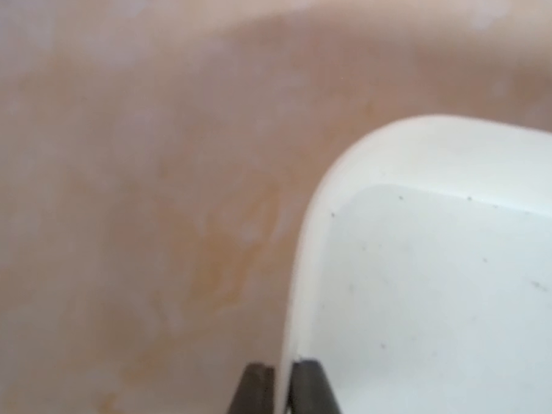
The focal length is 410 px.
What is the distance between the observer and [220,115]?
0.380 ft

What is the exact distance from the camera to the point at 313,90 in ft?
0.382

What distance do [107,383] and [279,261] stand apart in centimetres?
5.5

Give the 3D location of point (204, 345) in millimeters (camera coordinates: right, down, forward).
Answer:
(-19, 34, 116)

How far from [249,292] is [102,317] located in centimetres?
4.0

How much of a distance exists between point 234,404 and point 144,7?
0.101 m

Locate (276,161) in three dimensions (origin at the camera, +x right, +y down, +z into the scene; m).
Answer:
(0.000, -0.013, 0.116)

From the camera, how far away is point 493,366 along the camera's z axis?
0.381 feet

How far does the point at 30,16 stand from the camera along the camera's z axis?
11.5cm

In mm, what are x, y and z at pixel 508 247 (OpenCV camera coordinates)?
(65, 10, 117)

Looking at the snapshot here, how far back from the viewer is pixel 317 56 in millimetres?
116

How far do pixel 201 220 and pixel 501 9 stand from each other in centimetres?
10.6

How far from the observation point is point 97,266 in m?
0.115

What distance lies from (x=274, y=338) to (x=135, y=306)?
0.126 feet

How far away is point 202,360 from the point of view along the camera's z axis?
11.6 cm

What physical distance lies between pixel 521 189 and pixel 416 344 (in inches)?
1.99

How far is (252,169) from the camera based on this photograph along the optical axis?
0.116 metres

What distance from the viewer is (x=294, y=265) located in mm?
117
